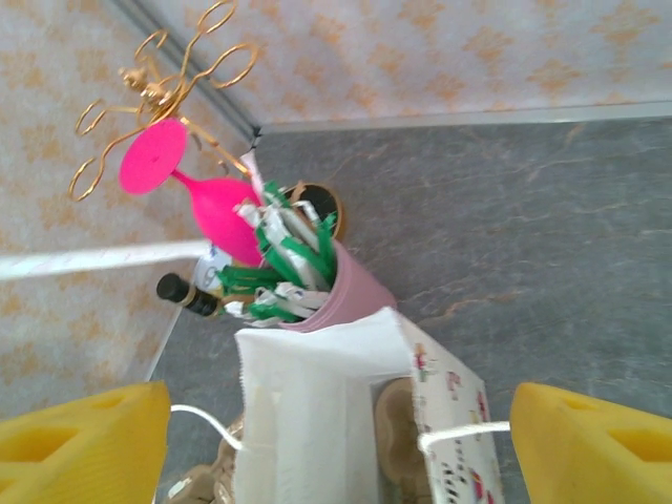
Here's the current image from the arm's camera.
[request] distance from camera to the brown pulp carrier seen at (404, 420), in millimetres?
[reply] Looks like 435 millimetres.
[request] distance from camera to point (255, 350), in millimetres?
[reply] Looks like 275 millimetres.
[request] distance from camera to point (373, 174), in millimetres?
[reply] Looks like 639 millimetres.
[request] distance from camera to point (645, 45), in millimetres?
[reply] Looks like 451 millimetres.
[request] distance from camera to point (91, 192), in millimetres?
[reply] Looks like 626 millimetres.
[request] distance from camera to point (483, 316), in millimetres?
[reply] Looks like 469 millimetres.
